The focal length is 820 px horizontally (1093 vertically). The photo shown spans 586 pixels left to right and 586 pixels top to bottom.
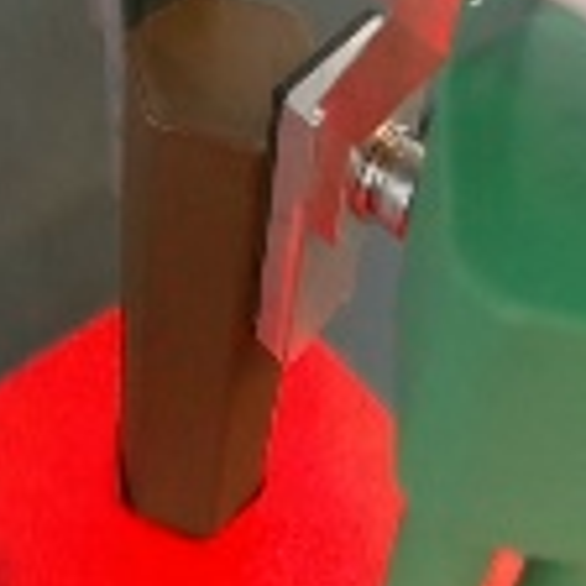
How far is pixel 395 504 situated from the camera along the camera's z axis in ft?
0.62

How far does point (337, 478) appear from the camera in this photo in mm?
190

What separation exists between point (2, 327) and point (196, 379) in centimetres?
11.3

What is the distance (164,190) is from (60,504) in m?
0.07

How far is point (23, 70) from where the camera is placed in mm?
248

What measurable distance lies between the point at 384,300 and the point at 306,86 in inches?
7.20

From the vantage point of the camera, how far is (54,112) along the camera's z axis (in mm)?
253

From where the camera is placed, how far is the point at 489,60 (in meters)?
0.10

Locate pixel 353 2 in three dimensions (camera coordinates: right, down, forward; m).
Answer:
(0.022, -0.082, 0.327)

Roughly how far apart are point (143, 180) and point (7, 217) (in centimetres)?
12.5

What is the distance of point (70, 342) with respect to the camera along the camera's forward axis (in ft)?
0.67

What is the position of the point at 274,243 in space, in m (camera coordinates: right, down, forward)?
(-0.003, -0.006, 0.131)

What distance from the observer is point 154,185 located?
132 mm

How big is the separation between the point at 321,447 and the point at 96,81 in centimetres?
12.4

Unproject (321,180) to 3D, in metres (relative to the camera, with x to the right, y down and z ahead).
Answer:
(0.004, -0.012, 0.124)

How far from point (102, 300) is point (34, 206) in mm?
31

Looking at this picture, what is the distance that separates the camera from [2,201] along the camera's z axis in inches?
9.51

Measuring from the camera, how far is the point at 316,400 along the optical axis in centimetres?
20.3
